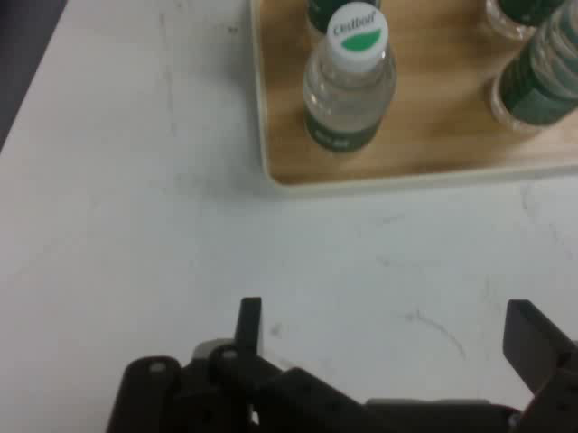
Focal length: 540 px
Q1. Please tell me the depth of point (83, 160) as seen from the camera. I need it in millimetres. Format: JSON
A1. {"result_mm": 475}

Q2. Distance of the wooden tray at (434, 135) from the lens? I need it in millimetres. Format: JSON
A2. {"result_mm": 458}

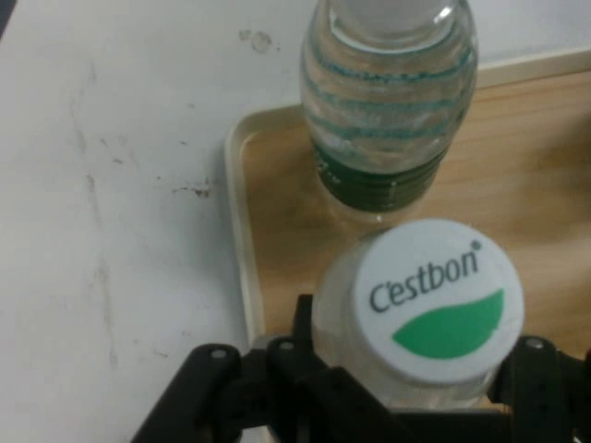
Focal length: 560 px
Q3. Please tell me the depth of the tray at (277, 230) as seen from the camera. I need it in millimetres. Format: JSON
A3. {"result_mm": 303}

Q4. Distance of point (572, 316) from the lens? I need it in millimetres. Format: JSON
A4. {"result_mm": 283}

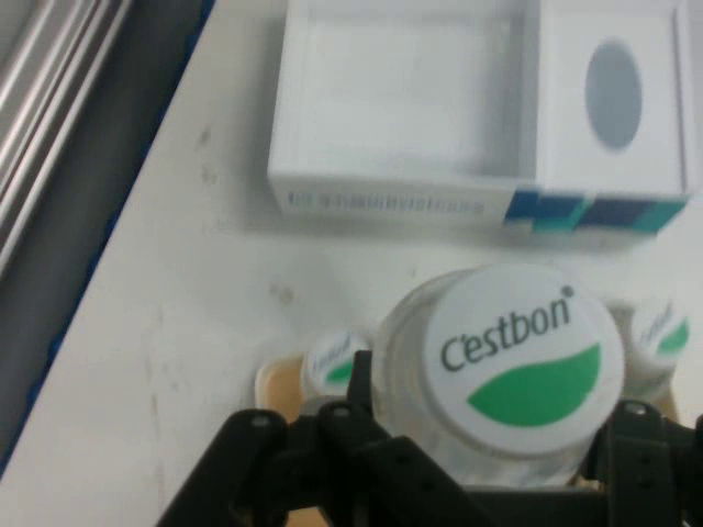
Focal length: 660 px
Q5. Please tell me the depth of point (169, 174) as seen from the camera. I need it in millimetres. Format: JSON
A5. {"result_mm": 565}

Q6. Distance of point (643, 155) from the lens? I need it in millimetres. Format: JSON
A6. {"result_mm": 489}

